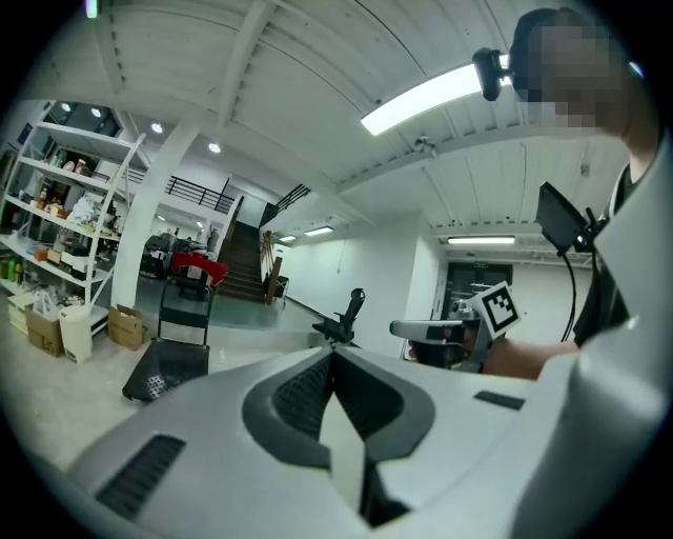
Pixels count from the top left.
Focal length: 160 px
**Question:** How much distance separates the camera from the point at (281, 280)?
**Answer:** Roughly 4.45 metres

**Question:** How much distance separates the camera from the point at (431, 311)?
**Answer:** Roughly 3.35 metres

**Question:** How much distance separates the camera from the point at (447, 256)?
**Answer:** Roughly 3.94 metres

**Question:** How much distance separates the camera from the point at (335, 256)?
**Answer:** Roughly 4.23 metres

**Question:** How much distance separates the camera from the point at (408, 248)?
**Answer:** Roughly 2.70 metres

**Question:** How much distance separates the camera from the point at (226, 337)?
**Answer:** Roughly 1.77 metres

